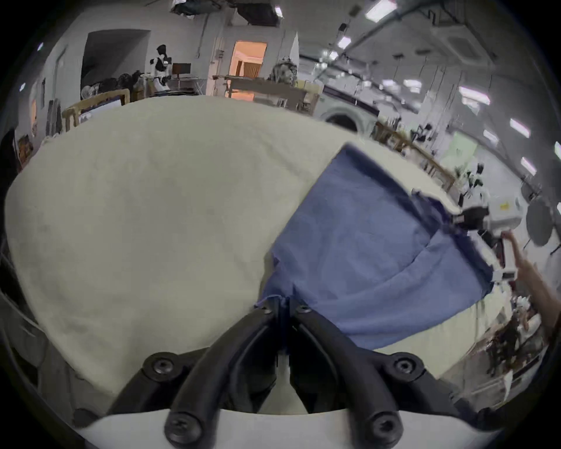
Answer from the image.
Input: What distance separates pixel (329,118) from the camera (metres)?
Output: The camera is 1.286 m from pixel (329,118).
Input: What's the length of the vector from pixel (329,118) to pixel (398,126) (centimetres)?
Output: Around 587.7 cm.
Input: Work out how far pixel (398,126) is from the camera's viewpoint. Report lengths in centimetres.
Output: The camera is 455.5 cm from pixel (398,126).
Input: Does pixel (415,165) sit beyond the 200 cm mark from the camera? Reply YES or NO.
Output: NO
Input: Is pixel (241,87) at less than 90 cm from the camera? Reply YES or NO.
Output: NO
